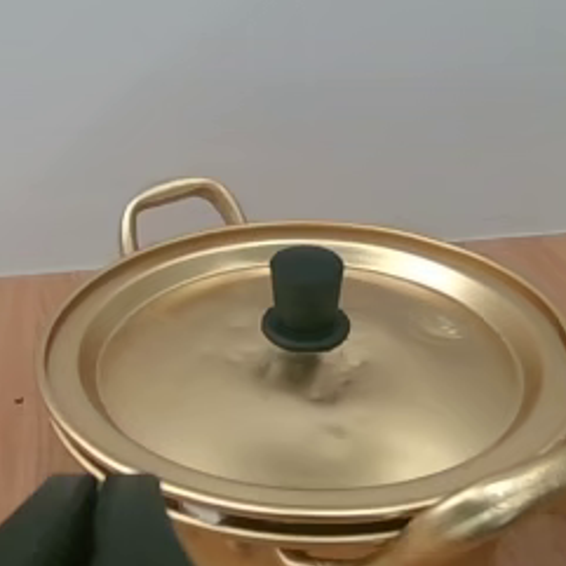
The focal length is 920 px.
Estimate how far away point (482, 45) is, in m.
0.455
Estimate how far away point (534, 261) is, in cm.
48.4
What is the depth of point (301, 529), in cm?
22.3
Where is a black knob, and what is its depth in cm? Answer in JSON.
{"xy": [306, 322], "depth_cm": 28.1}
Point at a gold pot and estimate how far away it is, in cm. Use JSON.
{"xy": [348, 400], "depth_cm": 26.3}
